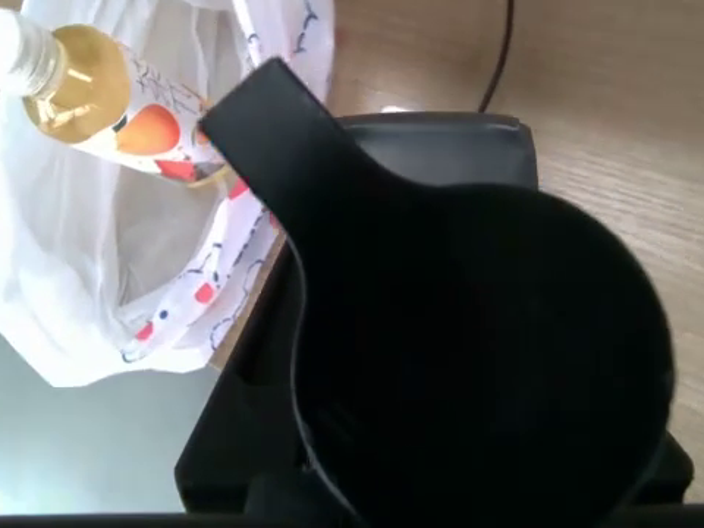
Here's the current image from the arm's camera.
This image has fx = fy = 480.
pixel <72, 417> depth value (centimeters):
146.9
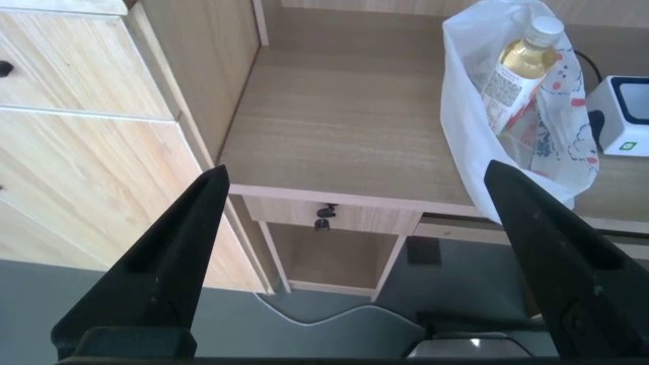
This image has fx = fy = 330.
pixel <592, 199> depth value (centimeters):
46.0
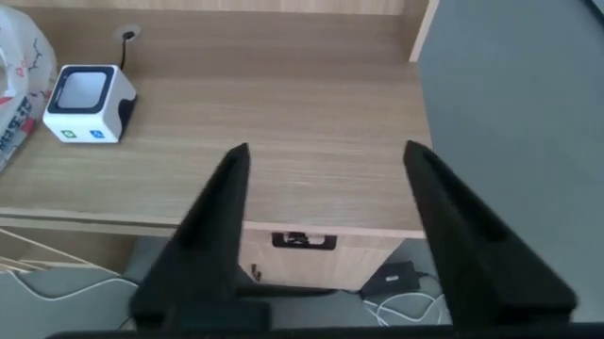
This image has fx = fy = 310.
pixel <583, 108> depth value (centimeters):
144.6
